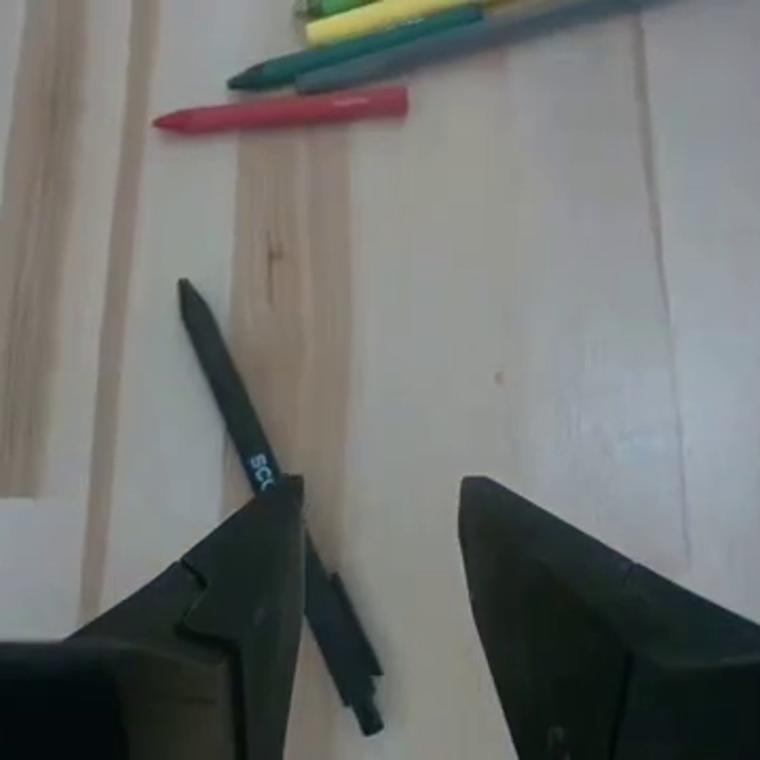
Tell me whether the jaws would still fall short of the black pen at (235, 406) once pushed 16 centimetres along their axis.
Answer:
No
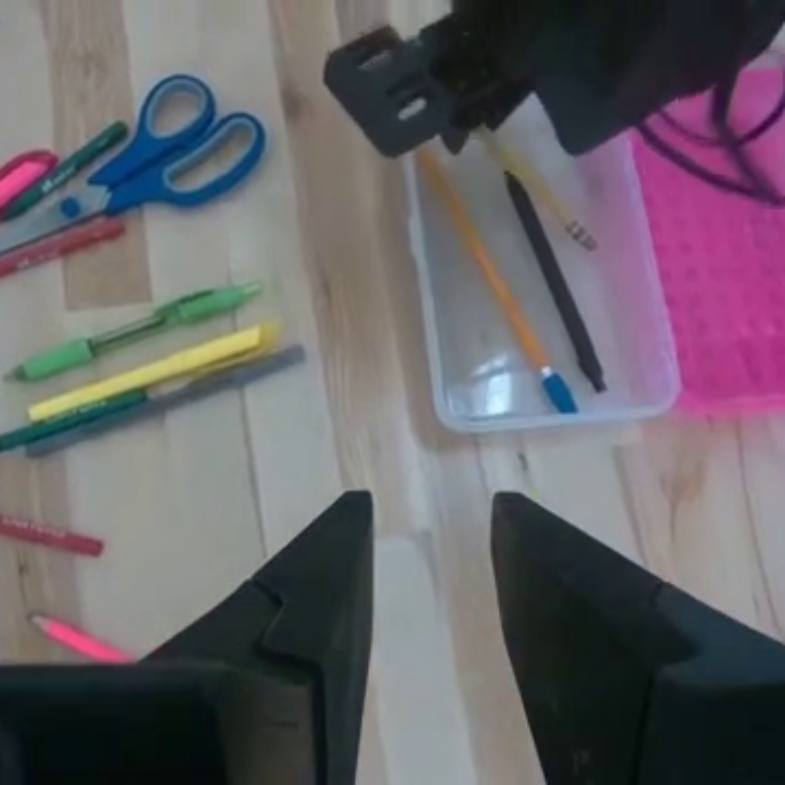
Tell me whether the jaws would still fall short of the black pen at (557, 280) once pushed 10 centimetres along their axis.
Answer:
Yes
